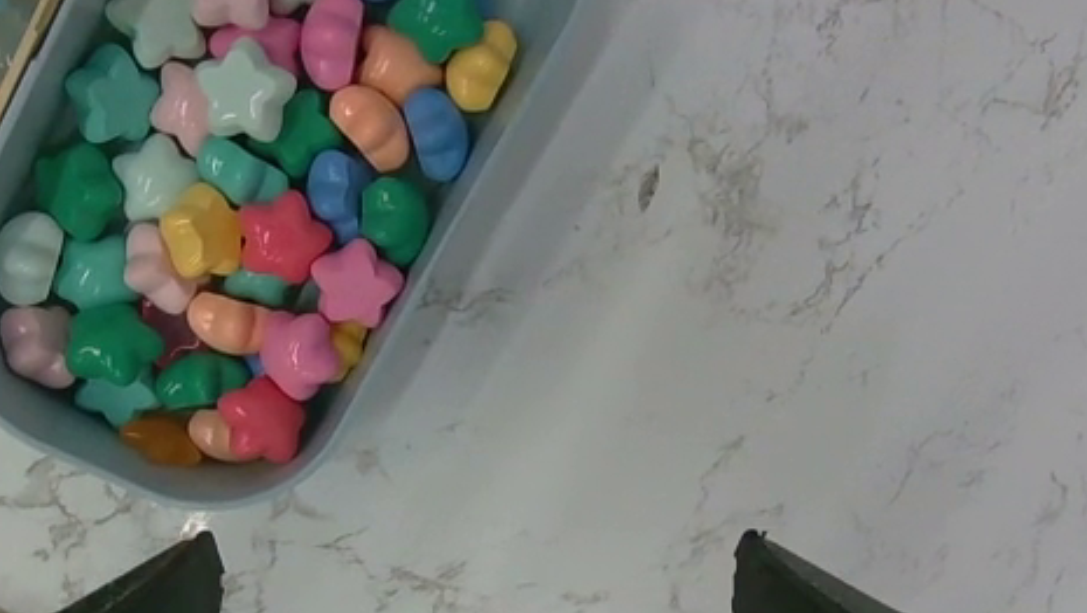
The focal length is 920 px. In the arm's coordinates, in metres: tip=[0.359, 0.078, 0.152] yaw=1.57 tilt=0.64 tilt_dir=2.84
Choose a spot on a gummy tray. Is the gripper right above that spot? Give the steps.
Gummy tray: pixel (538, 1)
Spot straight below the gripper: (380, 392)
Offset right in the image ~ 0.043 m
Offset up in the image ~ 0.107 m
Image right, in the arm's axes = (cos(yaw), sin(yaw)) = (cos(1.57), sin(1.57)) = (0.001, 1.000)
Image up, in the arm's axes = (-sin(yaw), cos(yaw)) = (-1.000, 0.001)
Move = offset right * image right + offset up * image up = 0.043 * (0.001, 1.000) + 0.107 * (-1.000, 0.001) = (-0.107, 0.043) m
Goal = tip + move = (0.359, 0.078) + (-0.107, 0.043) = (0.252, 0.121) m
Distance to move = sqrt((-0.107)**2 + 0.043**2) = 0.115 m
Lined up (within 0.02 m)? 0.115 >= 0.02, so no
